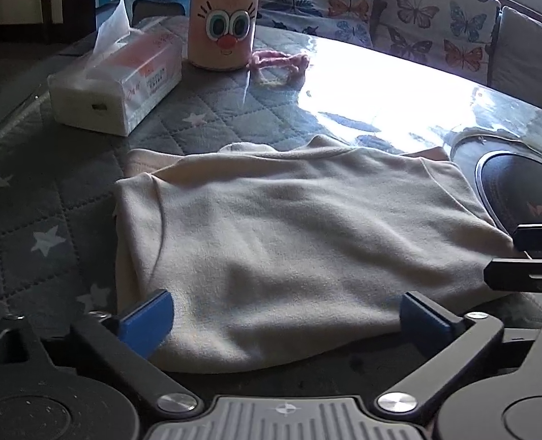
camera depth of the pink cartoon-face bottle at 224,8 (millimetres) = 371
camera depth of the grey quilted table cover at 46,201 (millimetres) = 246
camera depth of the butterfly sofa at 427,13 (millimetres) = 1481
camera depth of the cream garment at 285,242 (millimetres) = 223
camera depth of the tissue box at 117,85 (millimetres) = 275
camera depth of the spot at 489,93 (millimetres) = 553
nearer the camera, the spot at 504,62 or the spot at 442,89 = spot at 442,89
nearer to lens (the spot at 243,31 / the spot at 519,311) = spot at 519,311
